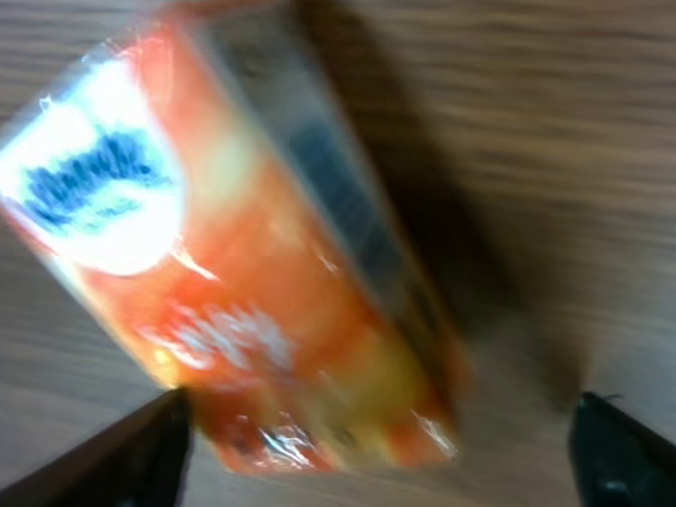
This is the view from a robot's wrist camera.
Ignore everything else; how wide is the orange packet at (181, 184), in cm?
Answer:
5.2 centimetres
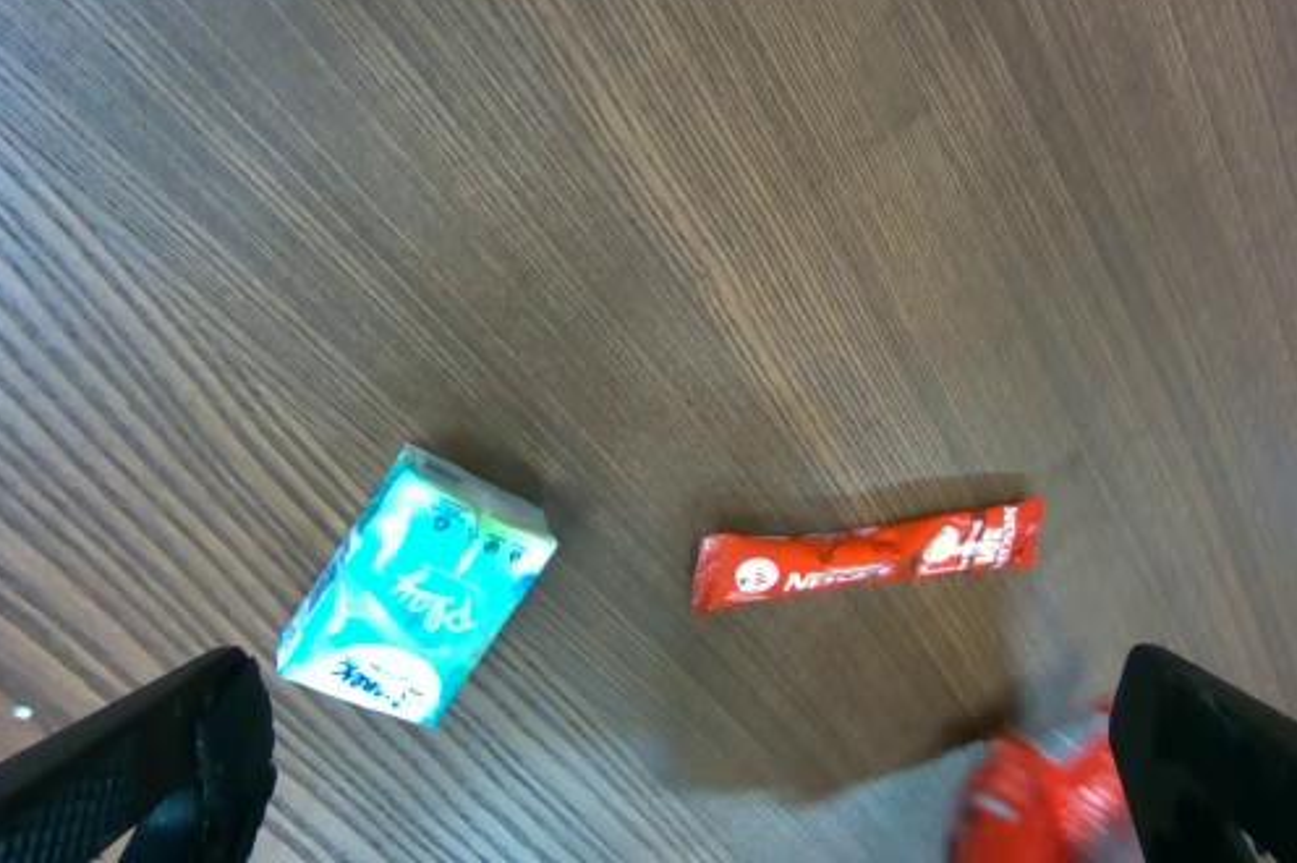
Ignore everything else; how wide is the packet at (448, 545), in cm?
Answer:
5.2 centimetres
